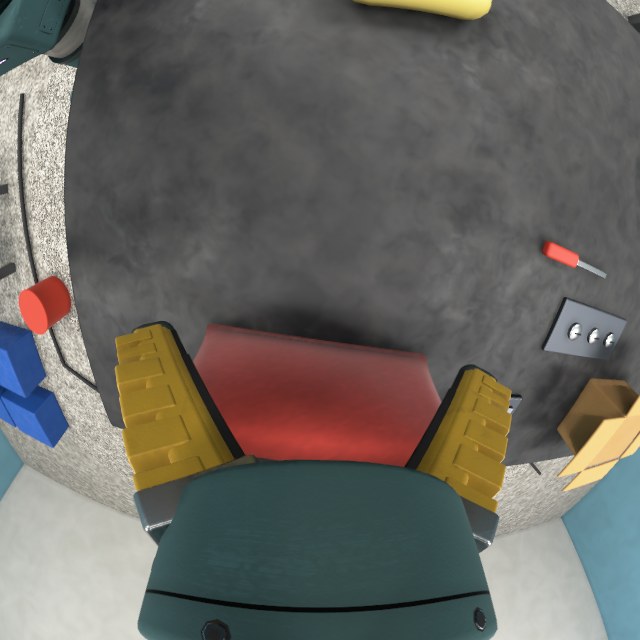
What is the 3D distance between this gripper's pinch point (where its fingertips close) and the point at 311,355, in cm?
18.4

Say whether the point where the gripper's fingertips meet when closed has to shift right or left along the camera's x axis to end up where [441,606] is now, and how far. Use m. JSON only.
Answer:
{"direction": "right", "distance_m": 0.016}

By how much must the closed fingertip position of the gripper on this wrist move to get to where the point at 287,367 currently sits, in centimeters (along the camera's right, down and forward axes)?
(-3.0, 2.1, 15.7)

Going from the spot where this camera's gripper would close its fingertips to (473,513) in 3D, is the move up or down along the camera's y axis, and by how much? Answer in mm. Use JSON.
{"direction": "down", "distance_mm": 19}

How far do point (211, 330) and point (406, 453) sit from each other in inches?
9.84

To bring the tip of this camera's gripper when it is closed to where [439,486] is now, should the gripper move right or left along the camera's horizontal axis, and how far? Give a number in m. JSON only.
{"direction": "right", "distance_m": 0.022}

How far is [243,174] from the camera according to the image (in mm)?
272

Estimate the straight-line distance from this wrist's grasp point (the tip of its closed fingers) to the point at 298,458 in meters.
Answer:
0.119

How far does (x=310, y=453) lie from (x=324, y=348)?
0.445 ft

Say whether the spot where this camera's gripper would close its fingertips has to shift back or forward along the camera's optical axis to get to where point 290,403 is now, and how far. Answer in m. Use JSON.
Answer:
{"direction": "forward", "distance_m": 0.120}

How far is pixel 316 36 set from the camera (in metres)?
0.202

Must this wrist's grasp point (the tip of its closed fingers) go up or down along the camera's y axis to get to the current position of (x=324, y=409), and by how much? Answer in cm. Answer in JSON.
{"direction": "down", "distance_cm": 5.1}

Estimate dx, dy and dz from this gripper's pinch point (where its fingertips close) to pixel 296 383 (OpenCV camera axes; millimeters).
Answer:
(-20, 33, 140)

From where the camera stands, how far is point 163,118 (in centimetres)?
23.7

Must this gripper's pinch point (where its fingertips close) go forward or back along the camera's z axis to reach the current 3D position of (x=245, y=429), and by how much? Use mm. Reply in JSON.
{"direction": "forward", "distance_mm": 96}

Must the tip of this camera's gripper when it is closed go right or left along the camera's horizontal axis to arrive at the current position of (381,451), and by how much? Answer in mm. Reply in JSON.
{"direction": "right", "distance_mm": 49}

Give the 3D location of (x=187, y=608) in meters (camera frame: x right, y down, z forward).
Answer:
(-0.017, 0.037, 0.022)

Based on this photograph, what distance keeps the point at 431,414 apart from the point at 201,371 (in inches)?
8.60

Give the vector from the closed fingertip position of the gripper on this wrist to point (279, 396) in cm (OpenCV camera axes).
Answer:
(-3.3, 4.1, 12.4)

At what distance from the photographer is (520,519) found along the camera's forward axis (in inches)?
105.07
